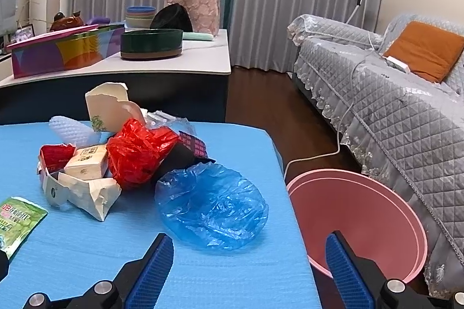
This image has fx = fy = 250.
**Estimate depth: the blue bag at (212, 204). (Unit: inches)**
9.9 in

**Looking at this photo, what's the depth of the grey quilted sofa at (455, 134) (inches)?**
17.7 in

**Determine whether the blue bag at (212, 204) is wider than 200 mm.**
no

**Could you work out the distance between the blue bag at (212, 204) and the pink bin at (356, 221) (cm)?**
34.6 cm

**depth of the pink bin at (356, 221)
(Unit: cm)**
47.6 cm

